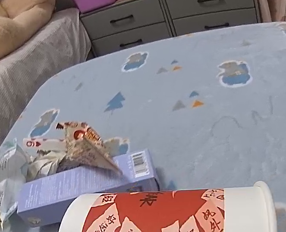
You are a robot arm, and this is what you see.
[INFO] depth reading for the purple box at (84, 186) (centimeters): 25.1
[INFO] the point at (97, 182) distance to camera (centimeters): 25.2
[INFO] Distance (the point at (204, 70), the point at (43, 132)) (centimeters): 29.8
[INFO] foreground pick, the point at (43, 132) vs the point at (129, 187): point at (129, 187)
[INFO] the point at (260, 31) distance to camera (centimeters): 52.5
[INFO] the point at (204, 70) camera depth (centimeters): 44.4
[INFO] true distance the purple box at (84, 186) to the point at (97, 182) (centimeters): 1.4
